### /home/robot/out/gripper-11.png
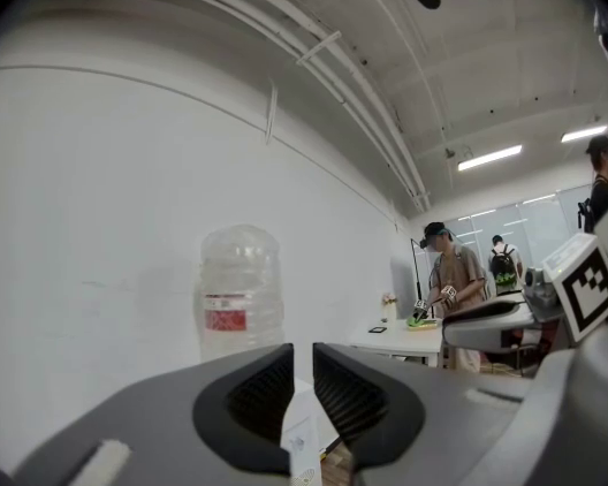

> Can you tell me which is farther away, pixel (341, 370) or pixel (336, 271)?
pixel (336, 271)
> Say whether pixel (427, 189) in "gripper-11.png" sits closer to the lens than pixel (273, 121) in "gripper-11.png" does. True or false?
false
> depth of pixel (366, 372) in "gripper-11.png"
5.9 centimeters
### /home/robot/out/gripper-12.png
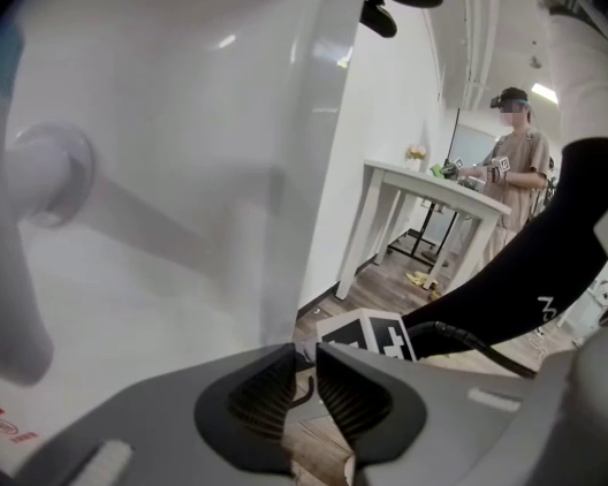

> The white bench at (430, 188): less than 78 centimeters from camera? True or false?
true
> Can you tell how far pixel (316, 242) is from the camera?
63.3 centimeters
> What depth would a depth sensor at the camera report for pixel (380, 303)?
97.9 centimeters
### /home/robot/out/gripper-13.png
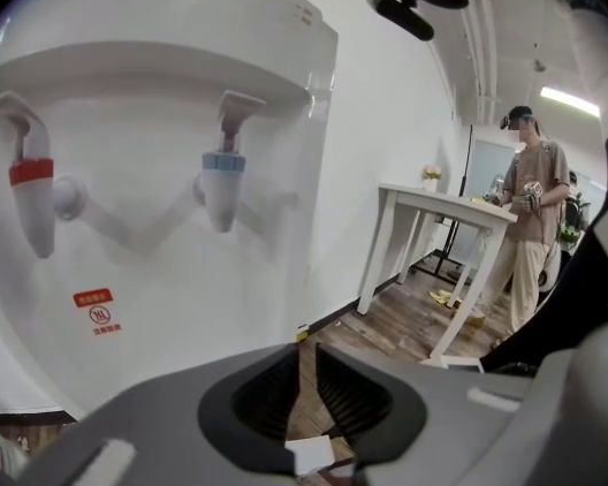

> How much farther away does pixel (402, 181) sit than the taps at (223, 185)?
83.5 centimeters
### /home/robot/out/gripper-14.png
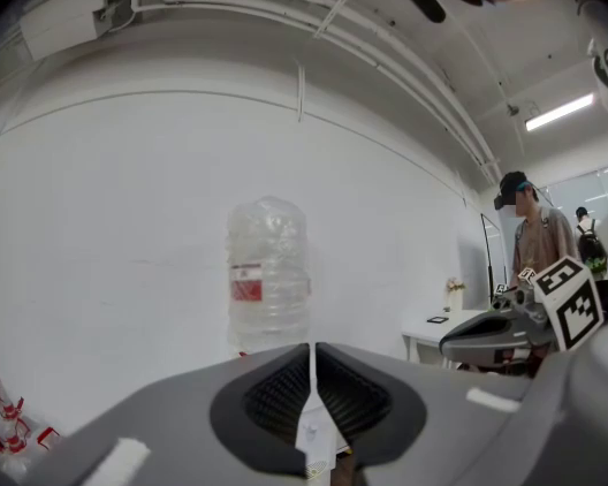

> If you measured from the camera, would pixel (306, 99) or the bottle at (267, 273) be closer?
the bottle at (267, 273)
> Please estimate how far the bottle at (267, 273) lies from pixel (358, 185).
79.8 centimeters
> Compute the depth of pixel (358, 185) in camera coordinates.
98.7 centimeters
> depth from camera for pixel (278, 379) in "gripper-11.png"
8.5 centimeters
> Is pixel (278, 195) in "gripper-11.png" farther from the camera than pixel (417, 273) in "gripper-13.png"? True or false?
false
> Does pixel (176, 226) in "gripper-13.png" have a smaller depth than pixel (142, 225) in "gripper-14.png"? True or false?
true
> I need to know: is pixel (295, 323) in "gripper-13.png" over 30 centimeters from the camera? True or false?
false
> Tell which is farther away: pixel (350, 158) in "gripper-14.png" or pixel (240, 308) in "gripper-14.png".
pixel (350, 158) in "gripper-14.png"
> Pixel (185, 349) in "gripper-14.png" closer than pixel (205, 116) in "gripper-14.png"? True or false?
true
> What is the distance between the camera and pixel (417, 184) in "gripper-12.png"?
59.5 centimeters
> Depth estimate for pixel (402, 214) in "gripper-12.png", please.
182.3 centimeters
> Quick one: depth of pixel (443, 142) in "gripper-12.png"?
232.8 centimeters
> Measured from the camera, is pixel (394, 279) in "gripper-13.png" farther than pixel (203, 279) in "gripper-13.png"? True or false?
true
